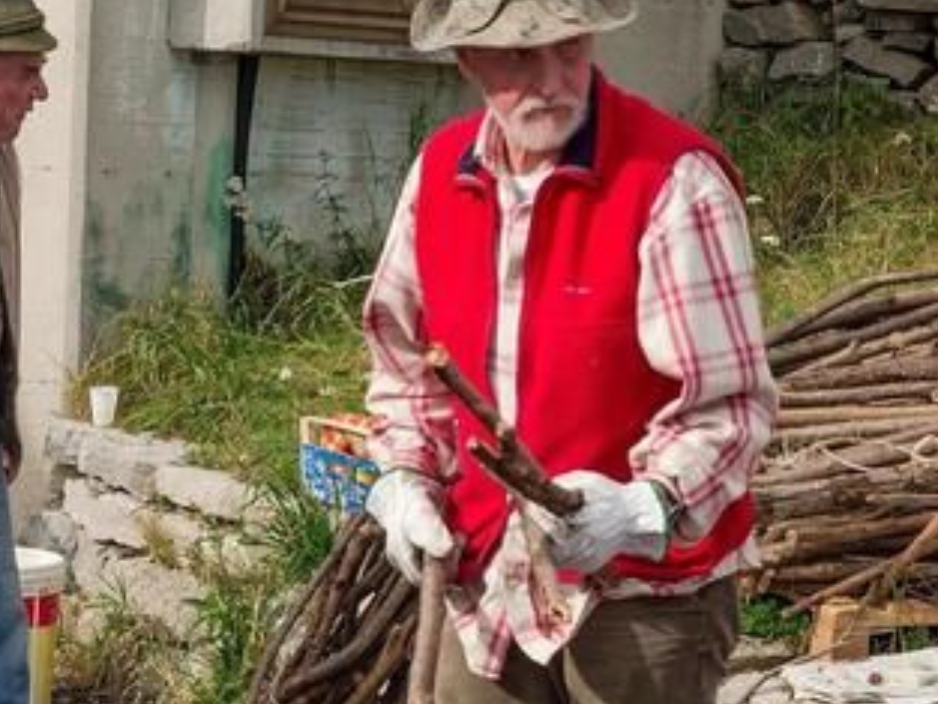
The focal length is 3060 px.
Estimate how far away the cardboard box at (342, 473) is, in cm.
837.5
